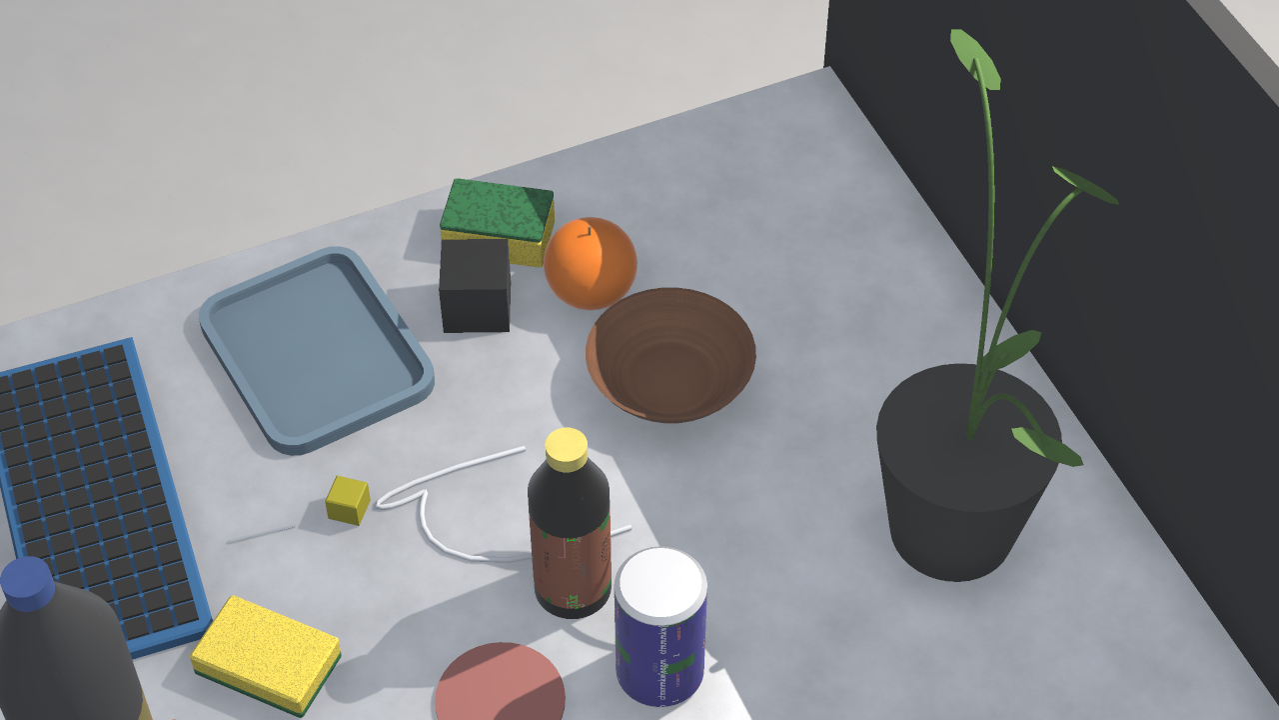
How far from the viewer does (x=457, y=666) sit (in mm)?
1678

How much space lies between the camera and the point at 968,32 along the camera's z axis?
1.787 metres

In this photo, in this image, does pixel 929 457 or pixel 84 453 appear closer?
pixel 929 457

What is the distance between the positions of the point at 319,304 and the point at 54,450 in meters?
0.254

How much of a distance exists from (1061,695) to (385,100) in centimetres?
163.5

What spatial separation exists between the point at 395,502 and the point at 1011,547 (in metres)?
0.482

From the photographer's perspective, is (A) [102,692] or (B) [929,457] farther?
(B) [929,457]

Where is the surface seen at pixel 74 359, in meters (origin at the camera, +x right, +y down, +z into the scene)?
(-0.465, 0.000, 1.847)

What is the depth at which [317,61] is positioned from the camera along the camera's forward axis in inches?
121.47

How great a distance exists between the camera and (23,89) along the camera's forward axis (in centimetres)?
305.2

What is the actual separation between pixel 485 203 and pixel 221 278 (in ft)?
0.771

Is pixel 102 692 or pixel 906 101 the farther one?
pixel 906 101

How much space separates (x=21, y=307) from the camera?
9.220 ft

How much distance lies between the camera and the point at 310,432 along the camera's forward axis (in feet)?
5.913

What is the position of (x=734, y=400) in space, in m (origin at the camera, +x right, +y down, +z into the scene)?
(0.078, 0.033, 1.840)

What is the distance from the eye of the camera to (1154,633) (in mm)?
1700

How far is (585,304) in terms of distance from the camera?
73.51 inches

